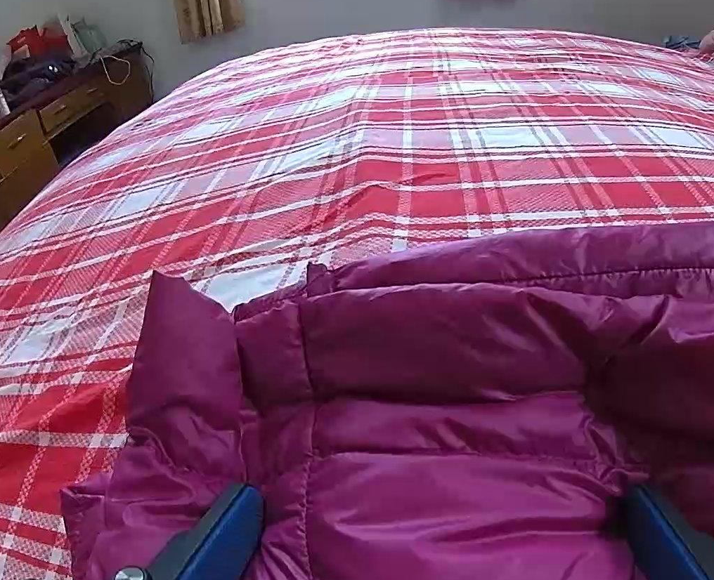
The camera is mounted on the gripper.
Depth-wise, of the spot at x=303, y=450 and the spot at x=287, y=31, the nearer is the spot at x=303, y=450.
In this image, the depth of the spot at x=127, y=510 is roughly 98 millimeters.
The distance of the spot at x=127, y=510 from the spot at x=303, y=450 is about 56 millimeters.
